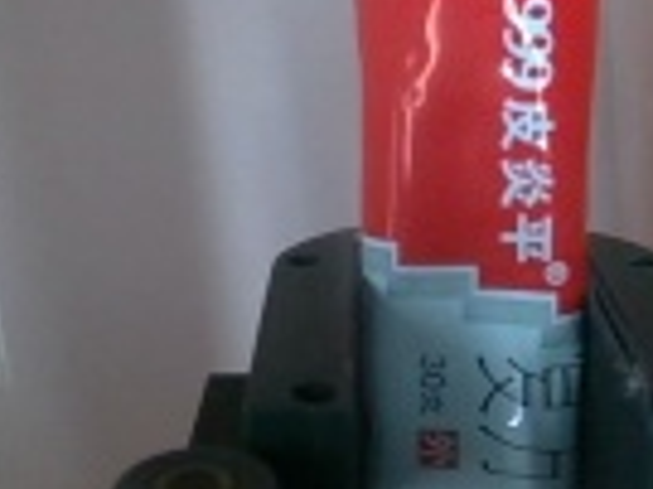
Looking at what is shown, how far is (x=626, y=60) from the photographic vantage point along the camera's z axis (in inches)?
6.64

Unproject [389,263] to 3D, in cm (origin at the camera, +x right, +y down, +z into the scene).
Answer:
(0.5, 0.2, 8.9)

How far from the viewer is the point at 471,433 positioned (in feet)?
0.294

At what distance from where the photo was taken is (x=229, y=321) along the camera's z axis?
0.594 ft

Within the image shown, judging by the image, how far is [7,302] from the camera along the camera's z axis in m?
0.183

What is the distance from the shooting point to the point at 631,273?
0.098 meters

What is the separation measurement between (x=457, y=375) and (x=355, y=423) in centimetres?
1.6

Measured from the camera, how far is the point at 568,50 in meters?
0.084

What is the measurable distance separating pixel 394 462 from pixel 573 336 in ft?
0.062

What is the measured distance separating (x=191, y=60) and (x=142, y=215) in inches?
1.07

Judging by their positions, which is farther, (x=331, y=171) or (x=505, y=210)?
(x=331, y=171)

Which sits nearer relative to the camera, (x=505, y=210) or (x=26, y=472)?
(x=505, y=210)

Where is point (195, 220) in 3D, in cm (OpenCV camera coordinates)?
(-2.2, -0.4, 17.8)

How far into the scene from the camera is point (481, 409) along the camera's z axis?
89 millimetres

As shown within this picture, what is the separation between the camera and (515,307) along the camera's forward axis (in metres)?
0.088

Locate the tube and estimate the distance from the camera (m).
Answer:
[476, 133], 0.085 m

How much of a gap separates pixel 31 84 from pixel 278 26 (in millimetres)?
42
